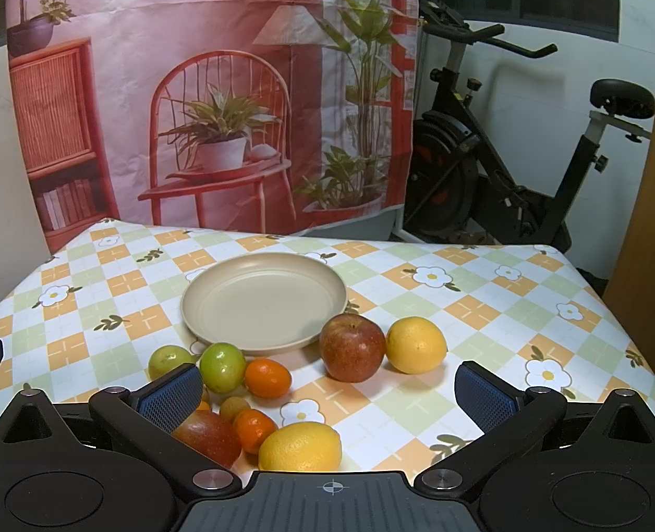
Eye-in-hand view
Q1. What's the range from the camera to the spot at (74,318)? Answer in centimeters.
A1. 44.8 cm

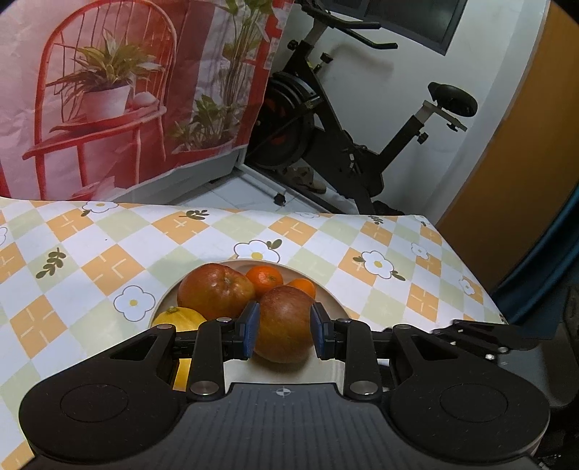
Q2. What's the range from the camera to the spot at (116,58)? Answer in centimeters.
A2. 45.3 cm

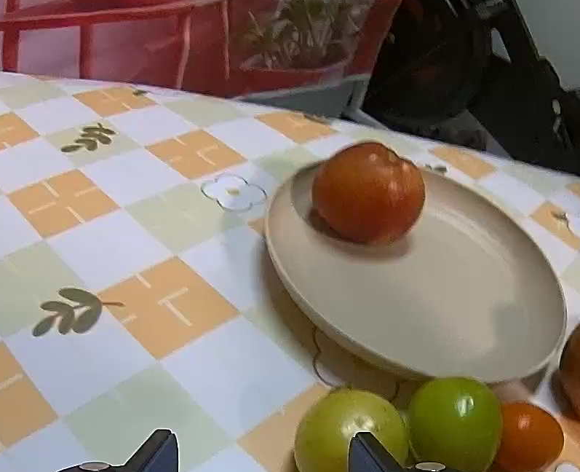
Q3. What's the range from the camera to the spot at (487,114)? Answer in centimeters.
A3. 135.6 cm

